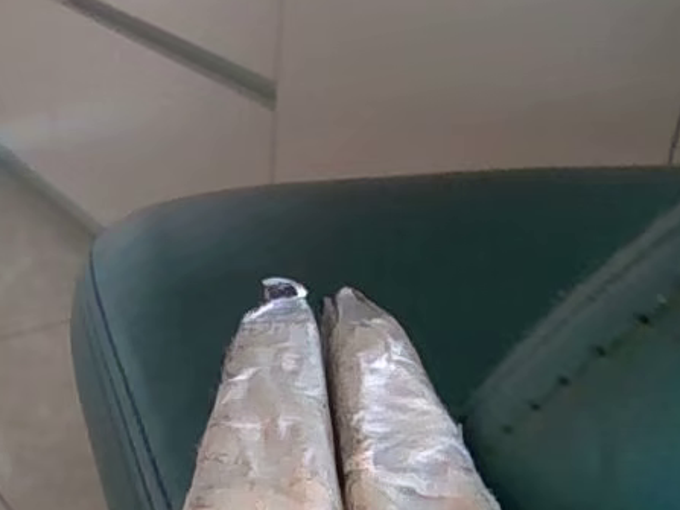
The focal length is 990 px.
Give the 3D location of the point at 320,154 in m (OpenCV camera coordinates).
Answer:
(-0.024, -0.104, 1.064)

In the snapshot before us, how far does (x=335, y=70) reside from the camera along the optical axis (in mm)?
1017

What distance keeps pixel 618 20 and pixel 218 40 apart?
1.768ft

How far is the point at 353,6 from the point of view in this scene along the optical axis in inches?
38.33

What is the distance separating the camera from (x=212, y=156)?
48.67 inches

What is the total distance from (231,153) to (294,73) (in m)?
0.167

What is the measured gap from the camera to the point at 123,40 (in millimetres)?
1339

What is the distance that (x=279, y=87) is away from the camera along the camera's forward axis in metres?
1.097

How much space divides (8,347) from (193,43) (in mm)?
535

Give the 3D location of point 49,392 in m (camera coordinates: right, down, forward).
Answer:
(-0.404, 0.189, 1.321)

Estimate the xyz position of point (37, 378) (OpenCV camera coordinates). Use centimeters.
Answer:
(-43.0, 17.3, 135.0)

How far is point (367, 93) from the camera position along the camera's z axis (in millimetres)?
989

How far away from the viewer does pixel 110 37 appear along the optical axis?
1.370 metres

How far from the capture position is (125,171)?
1435mm

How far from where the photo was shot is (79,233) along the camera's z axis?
1.747m

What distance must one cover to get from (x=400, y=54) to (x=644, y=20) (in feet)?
0.833
